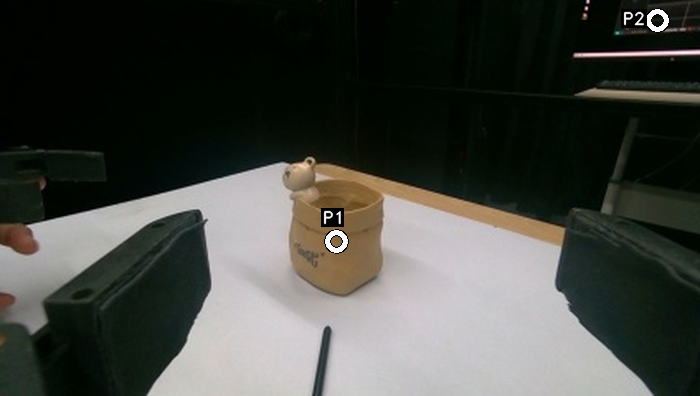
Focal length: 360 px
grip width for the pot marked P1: 77 millimetres
